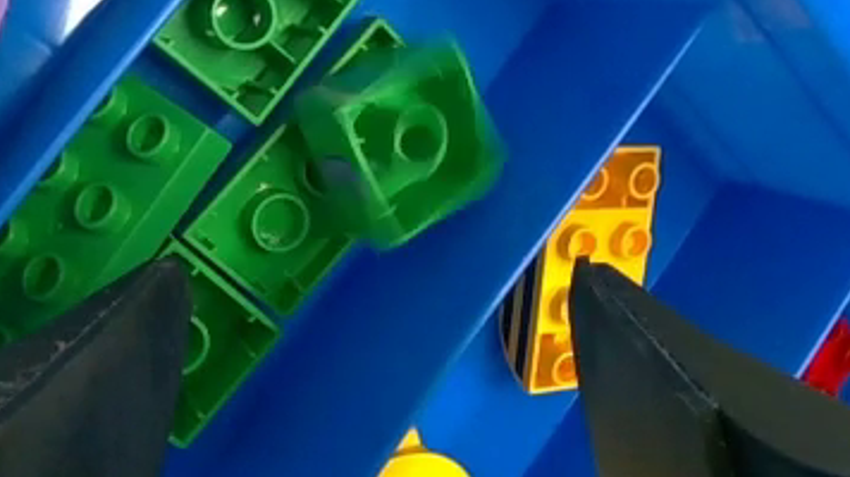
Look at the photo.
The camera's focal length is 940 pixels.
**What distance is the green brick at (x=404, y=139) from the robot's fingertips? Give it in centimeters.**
~5.0 cm

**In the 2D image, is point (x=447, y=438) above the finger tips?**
no

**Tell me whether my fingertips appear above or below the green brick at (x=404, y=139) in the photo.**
below

